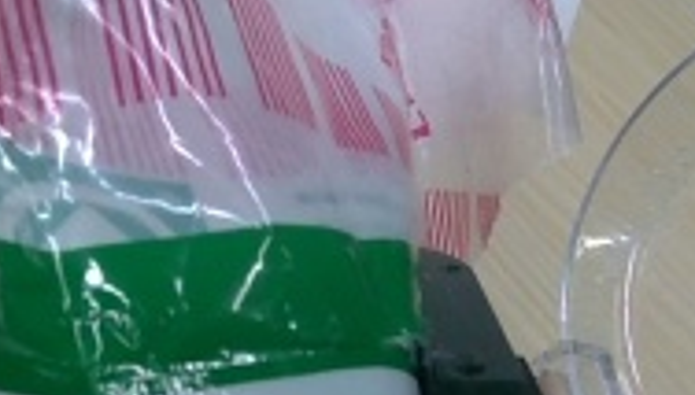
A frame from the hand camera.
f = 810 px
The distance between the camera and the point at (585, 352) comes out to 142 millimetres.
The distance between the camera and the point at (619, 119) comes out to 399 millimetres.
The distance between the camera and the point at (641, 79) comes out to 431 millimetres.
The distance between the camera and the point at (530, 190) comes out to 341 millimetres.
